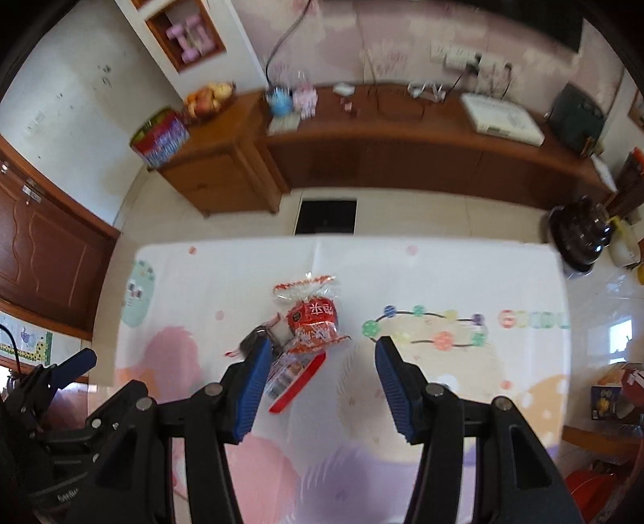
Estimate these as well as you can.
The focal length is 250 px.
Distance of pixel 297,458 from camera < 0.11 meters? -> No.
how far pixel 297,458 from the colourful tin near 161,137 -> 1028 millimeters.
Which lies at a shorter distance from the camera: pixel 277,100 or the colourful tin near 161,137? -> The colourful tin near 161,137.
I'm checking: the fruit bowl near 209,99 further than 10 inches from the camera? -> Yes.
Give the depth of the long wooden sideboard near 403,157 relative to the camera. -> 822 millimeters.
